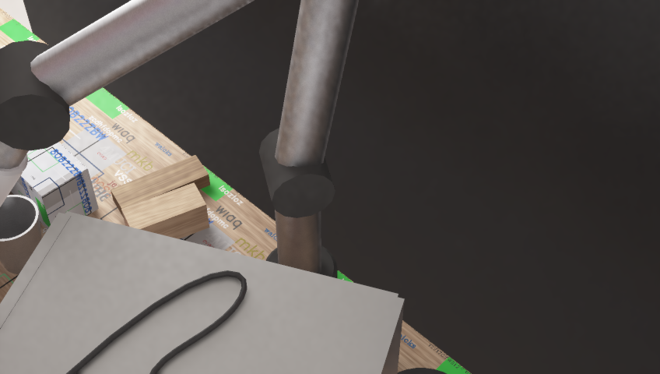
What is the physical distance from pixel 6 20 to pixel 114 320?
88.7 centimetres

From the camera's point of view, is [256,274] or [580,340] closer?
[256,274]

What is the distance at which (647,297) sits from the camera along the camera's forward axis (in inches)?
40.53

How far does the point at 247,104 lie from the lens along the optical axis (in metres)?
1.423

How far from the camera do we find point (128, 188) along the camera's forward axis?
1.226m

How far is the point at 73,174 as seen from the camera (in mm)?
1168

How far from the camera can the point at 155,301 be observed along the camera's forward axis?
29.15 inches

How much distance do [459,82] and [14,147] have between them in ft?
1.536

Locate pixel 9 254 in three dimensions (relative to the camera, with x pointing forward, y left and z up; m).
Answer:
(1.125, 0.367, -0.077)

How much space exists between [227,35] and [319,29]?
1.744ft

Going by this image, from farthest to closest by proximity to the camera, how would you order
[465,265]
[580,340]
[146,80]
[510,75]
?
1. [146,80]
2. [465,265]
3. [580,340]
4. [510,75]

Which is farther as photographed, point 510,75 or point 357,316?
point 510,75

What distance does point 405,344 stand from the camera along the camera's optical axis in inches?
43.30

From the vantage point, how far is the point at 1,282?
1.156 metres

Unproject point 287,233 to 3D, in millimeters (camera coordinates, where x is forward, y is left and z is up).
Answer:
(1045, 45, -49)

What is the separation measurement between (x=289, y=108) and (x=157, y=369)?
1.031 feet

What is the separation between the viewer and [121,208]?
120.9 centimetres
